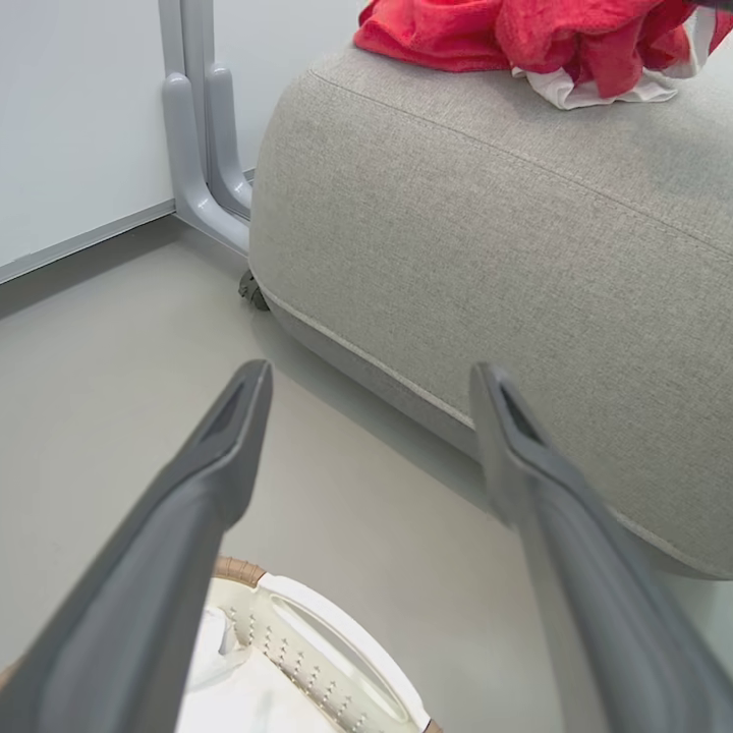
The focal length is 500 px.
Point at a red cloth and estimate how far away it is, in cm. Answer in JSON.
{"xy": [603, 39], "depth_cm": 32.7}
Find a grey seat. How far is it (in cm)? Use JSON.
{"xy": [666, 252], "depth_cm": 30.5}
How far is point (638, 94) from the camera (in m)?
0.365
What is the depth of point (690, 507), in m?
0.350
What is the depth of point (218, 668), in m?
0.318
